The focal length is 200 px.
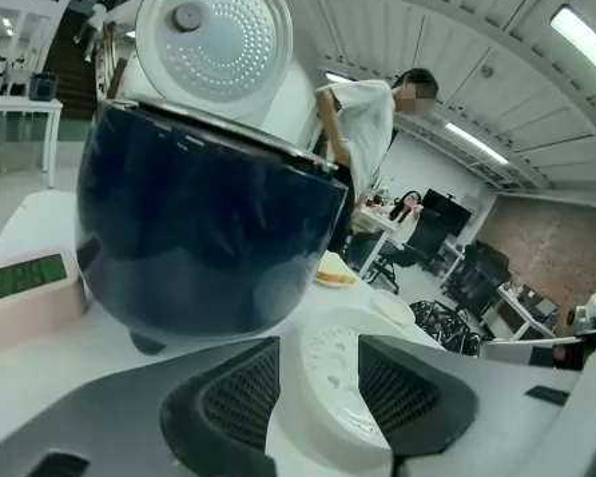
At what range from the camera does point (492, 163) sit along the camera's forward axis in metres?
2.94

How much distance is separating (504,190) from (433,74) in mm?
3497

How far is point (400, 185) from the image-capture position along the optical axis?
429.7cm

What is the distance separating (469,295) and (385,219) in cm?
181.0

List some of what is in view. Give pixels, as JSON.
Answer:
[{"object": "cooker", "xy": [210, 231]}, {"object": "tray", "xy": [334, 400]}]

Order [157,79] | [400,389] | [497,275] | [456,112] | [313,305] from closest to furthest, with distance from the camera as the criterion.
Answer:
[400,389] < [157,79] < [313,305] < [497,275] < [456,112]

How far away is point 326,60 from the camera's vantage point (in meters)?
2.95

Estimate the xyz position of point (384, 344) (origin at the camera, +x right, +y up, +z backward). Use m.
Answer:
(0.039, -0.049, -0.081)

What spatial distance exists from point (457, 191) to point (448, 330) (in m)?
3.99

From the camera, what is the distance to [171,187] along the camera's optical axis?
9.9 cm

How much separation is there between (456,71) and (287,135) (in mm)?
2989

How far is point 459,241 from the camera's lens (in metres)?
4.09

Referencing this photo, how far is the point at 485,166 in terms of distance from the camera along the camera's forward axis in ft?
10.43

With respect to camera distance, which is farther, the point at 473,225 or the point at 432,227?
the point at 473,225

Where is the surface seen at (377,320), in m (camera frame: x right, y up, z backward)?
(0.132, -0.139, -0.310)

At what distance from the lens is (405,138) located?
13.078 feet

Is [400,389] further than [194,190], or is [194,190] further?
[194,190]

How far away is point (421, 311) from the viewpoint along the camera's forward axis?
1386 mm
